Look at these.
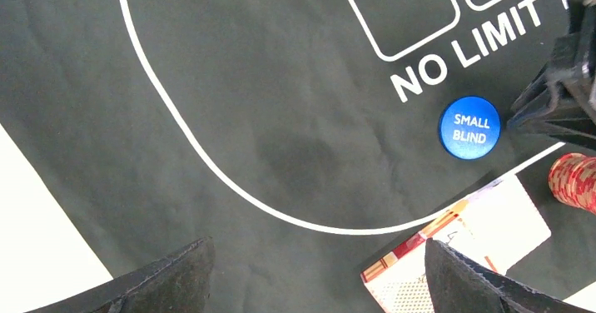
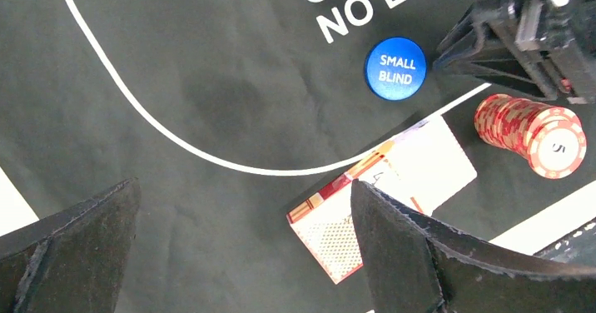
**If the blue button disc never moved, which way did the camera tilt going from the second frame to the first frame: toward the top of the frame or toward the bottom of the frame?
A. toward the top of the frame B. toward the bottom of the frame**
A

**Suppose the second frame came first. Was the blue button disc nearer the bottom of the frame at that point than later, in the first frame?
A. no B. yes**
A

